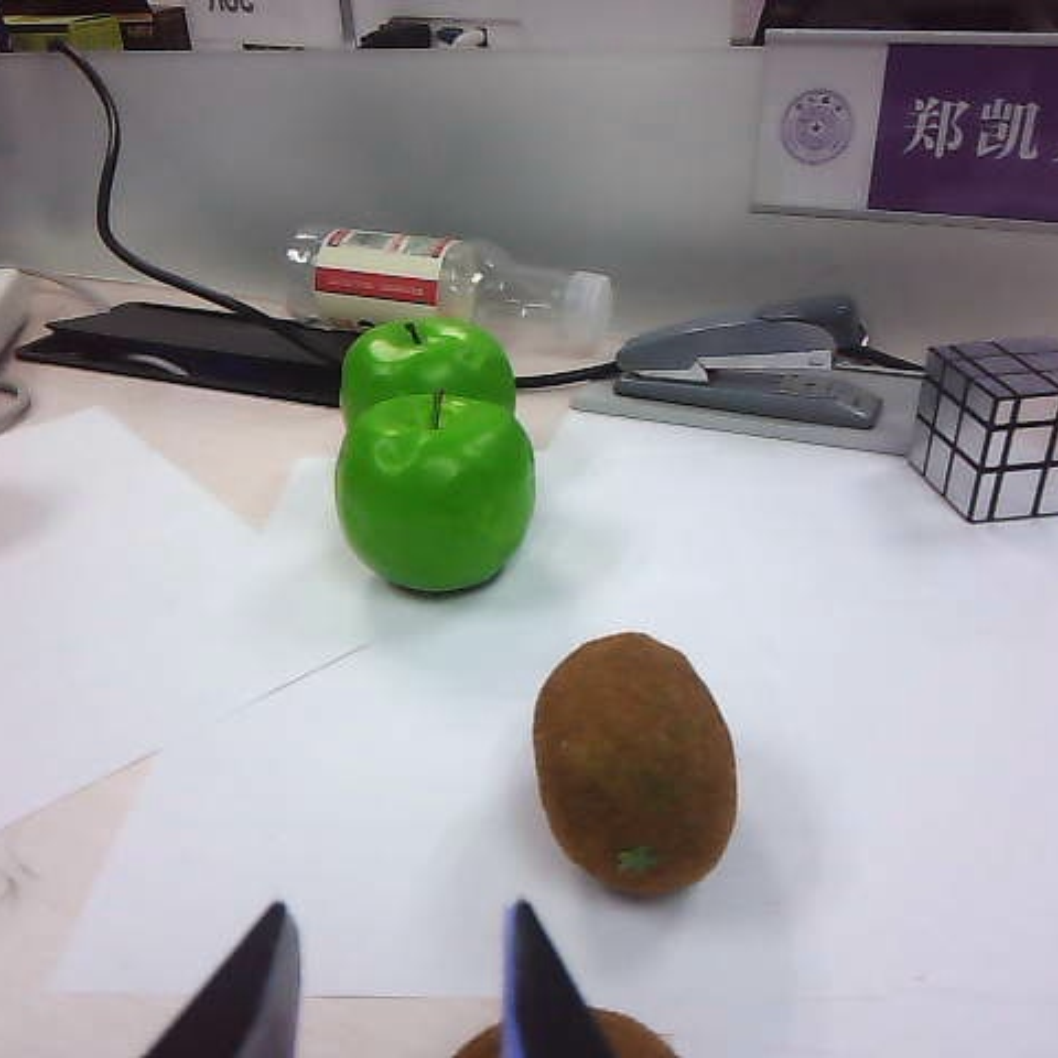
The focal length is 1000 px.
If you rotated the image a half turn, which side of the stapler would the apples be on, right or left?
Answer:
right
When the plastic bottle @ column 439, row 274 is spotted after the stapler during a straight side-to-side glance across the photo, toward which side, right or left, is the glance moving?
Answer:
left
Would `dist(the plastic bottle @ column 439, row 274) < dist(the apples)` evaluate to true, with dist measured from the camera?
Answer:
no
